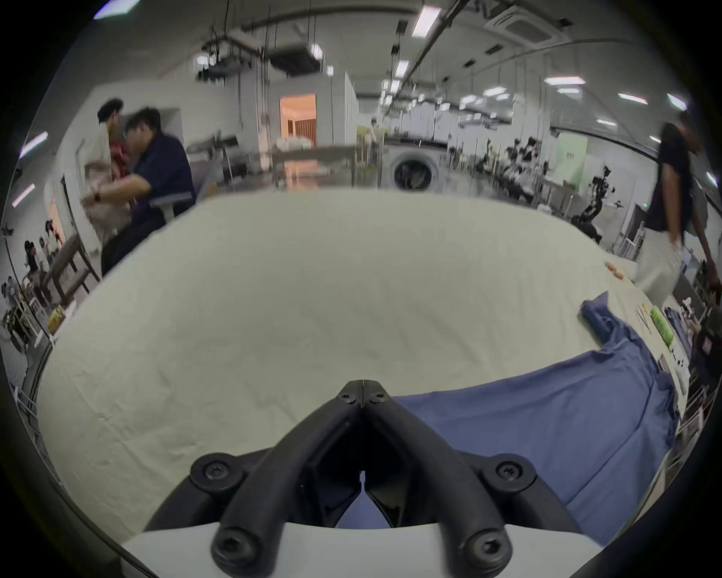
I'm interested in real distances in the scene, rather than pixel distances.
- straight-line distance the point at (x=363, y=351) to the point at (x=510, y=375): 18 cm
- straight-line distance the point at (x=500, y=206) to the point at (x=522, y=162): 450 cm
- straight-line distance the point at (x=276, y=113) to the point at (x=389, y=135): 581 cm
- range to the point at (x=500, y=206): 77 cm
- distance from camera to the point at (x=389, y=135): 150 cm
